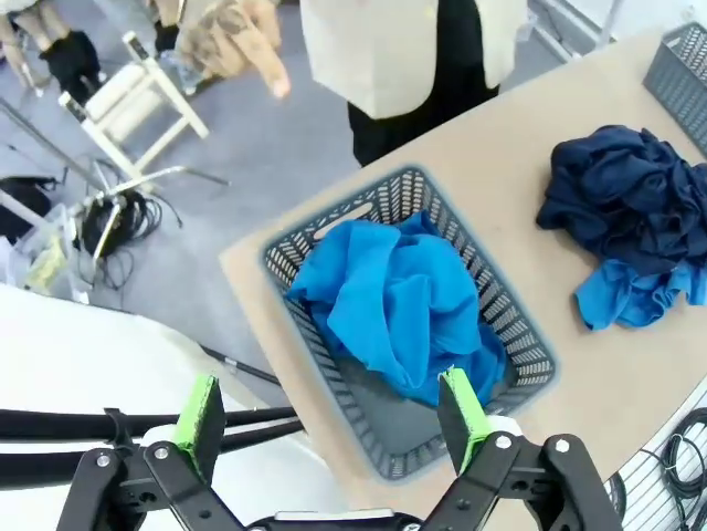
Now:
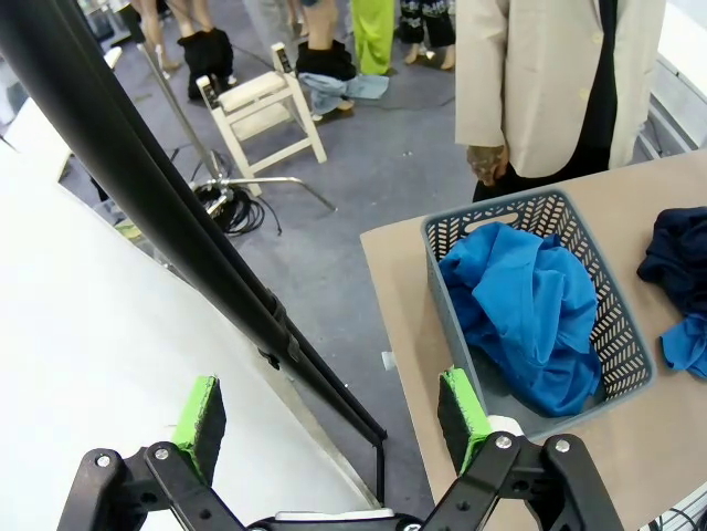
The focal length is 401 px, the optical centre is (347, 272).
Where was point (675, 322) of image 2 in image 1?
[592, 269]
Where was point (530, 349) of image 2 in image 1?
[398, 376]
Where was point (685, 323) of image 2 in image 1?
[603, 270]
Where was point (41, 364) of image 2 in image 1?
out of view
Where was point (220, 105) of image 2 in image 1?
[87, 116]
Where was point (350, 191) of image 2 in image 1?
[239, 160]
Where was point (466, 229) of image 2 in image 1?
[316, 236]
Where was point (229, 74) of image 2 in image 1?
[98, 72]
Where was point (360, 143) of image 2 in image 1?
[239, 106]
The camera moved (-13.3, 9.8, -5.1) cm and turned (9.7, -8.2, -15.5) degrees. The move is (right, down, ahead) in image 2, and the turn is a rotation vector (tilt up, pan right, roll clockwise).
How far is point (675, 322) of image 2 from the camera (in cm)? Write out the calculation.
Match in image 1: (592, 269)
Lens distortion: too large to triangulate
Depth ≈ 49.0 cm
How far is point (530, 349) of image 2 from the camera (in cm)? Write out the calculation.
Match in image 1: (398, 376)
Lens distortion: too large to triangulate
Depth ≈ 39.6 cm
